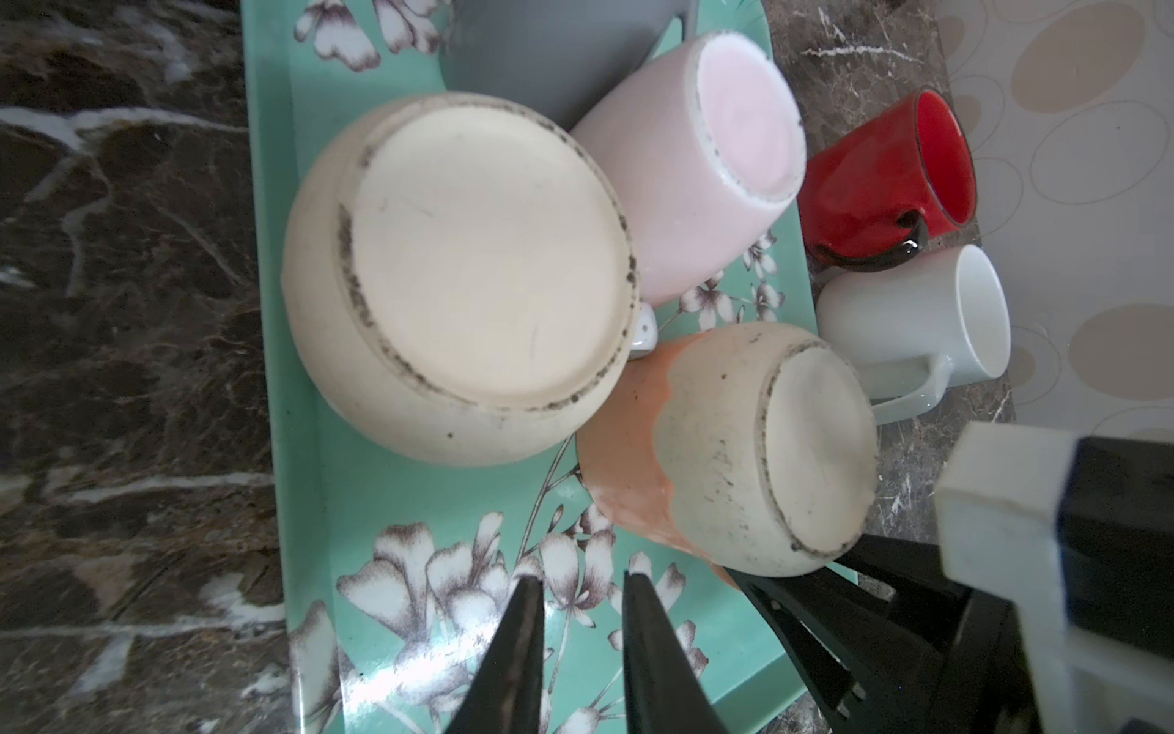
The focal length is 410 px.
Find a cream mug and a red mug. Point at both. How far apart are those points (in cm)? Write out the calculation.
Cream mug: pixel (458, 271), depth ≈ 8.4 cm
Red mug: pixel (890, 189), depth ≈ 26.0 cm
Gap across the image ≈ 23.7 cm
Depth gap = 26.0 − 8.4 = 17.6 cm
Straight-line distance = √(gap across the image² + depth gap²) = √(23.7² + 17.6²) = 29.5 cm
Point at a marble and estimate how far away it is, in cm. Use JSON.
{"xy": [144, 613], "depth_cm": 12.3}
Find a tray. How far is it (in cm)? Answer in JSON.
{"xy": [405, 539], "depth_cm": 15.7}
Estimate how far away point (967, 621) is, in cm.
13.1
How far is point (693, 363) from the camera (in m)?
0.148
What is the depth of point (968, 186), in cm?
28.5
